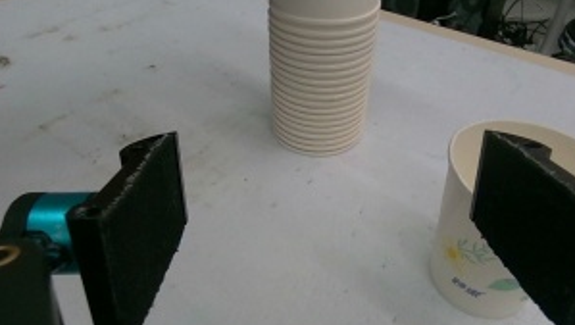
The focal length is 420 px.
The distance from the camera to the spot at pixel (314, 299) is 218 millimetres.
Between the spot at pixel (31, 114) and the single upright cup located at (460, 231), the one that lies farther from the camera is the spot at pixel (31, 114).
With the spot at pixel (187, 231) set to zero depth, the spot at pixel (43, 85) sits at 134 millimetres.
By my estimate, the spot at pixel (252, 235) is 252 millimetres from the camera.
Measured from the camera, the spot at pixel (312, 231) is 253 millimetres away.
The spot at pixel (168, 14) sits 517 millimetres from the camera.
The distance separating the spot at pixel (314, 299) and the single upright cup located at (460, 231) is roughly 83 millimetres.
